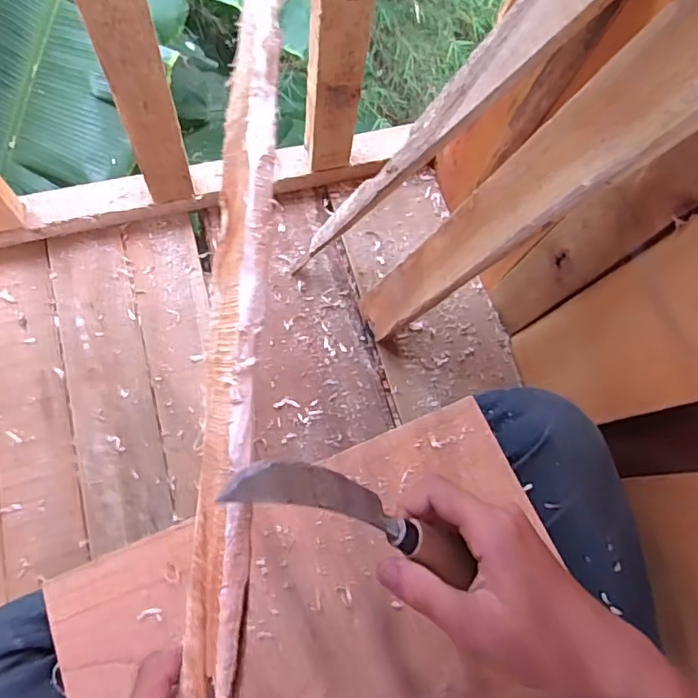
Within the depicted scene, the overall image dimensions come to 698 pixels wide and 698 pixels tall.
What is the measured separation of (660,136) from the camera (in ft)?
1.053

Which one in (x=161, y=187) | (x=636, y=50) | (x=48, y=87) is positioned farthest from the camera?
(x=48, y=87)

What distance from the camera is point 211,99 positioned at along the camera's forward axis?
184.5 centimetres

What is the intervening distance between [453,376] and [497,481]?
25.2 cm

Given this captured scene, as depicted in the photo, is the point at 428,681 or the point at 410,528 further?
the point at 428,681

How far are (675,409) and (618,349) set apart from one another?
0.062 meters

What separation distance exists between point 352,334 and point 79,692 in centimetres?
43.9

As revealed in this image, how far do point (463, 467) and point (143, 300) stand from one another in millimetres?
427

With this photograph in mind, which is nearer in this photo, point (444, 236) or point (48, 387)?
point (444, 236)

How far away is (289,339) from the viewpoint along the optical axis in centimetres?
68.2

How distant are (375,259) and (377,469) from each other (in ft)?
1.136

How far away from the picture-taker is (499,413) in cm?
49.1

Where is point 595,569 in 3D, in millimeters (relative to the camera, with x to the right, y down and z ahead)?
(182, 161, 463)

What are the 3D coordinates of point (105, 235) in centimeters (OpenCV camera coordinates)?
(-31.0, -14.5, 67.6)

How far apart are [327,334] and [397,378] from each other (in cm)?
9.8

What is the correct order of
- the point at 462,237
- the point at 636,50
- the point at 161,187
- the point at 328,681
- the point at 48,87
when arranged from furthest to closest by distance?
the point at 48,87, the point at 161,187, the point at 462,237, the point at 328,681, the point at 636,50

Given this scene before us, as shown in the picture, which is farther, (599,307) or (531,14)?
(599,307)

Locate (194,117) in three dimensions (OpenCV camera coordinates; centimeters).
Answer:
(-54.5, -81.9, 184.9)

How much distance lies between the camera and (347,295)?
702 millimetres

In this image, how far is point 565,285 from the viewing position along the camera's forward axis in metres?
0.566

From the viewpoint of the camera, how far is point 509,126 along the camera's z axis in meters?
0.550

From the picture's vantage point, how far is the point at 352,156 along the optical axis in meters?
0.712

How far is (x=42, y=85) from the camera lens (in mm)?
1146
